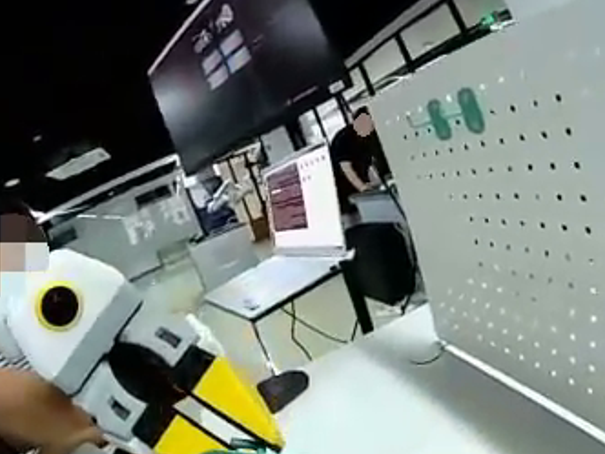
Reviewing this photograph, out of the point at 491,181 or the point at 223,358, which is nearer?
the point at 223,358

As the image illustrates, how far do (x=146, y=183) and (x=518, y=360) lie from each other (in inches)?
206.73

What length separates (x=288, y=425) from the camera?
475mm

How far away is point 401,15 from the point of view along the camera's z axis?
3.989m

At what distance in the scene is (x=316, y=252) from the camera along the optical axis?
2.912 feet

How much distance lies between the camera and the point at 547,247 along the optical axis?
0.980 ft

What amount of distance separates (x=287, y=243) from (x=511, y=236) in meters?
0.714

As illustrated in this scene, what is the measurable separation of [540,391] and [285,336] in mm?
2525

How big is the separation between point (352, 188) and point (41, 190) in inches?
167.28

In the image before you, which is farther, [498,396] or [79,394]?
[498,396]

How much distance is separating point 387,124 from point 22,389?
1.680 feet

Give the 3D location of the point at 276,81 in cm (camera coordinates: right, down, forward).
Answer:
(-4.3, -28.2, 70.4)

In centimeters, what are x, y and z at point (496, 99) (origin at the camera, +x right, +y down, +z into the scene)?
(17.2, -11.8, 29.8)

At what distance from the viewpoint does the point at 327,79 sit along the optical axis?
62.5 cm

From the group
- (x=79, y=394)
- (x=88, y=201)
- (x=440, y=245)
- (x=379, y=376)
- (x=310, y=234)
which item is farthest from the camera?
(x=88, y=201)

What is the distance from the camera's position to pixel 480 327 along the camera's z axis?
43.8 cm

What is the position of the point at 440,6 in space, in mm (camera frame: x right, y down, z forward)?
(1584, -2517, 3623)

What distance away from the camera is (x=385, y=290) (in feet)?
8.972

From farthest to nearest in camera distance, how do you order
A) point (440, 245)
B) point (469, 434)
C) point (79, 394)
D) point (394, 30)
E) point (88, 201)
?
point (88, 201) > point (394, 30) > point (440, 245) > point (469, 434) > point (79, 394)

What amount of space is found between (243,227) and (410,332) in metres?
4.080

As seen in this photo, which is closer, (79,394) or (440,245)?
(79,394)

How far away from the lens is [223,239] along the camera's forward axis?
4492 millimetres

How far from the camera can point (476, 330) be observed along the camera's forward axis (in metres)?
0.447
